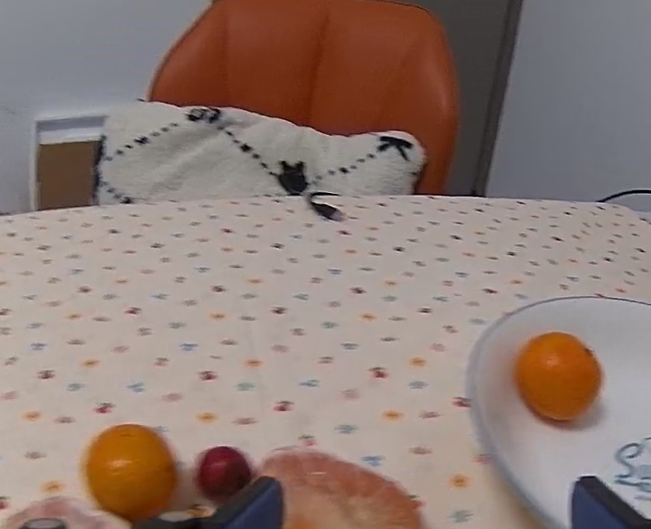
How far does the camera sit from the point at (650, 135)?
1.162 meters
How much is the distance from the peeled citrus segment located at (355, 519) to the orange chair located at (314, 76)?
0.829 meters
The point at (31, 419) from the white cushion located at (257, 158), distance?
0.612 meters
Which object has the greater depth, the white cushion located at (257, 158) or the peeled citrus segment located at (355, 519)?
the white cushion
